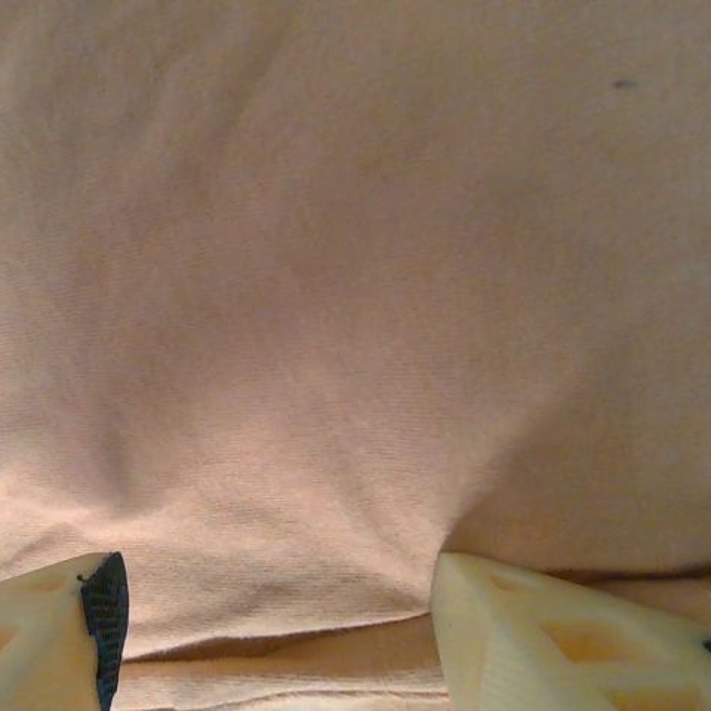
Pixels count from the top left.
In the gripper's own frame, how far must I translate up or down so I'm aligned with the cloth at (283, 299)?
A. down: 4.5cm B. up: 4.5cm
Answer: B. up: 4.5cm
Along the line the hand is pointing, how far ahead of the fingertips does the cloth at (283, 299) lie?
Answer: 0.7cm
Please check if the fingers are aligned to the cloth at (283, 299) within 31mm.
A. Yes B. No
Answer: B. No
